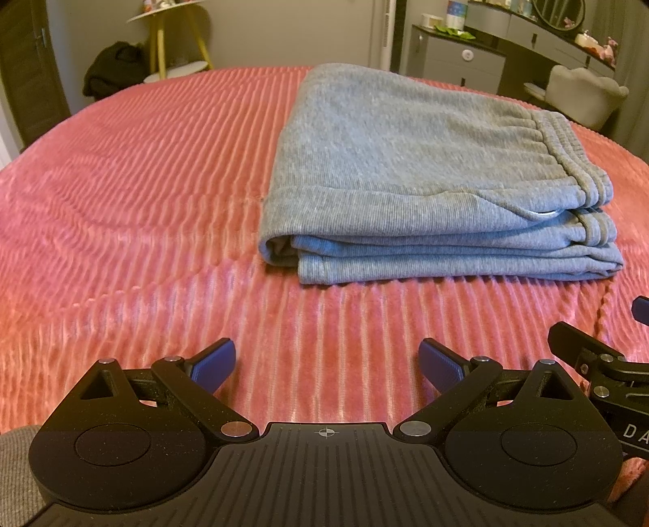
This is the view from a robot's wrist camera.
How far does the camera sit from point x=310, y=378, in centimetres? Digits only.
15.8
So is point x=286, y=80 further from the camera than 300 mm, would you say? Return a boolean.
true
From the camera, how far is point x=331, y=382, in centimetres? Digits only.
15.6
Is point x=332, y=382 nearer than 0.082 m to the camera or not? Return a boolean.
false
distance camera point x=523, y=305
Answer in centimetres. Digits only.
18.8
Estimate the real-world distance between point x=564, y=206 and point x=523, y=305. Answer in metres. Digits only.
0.090
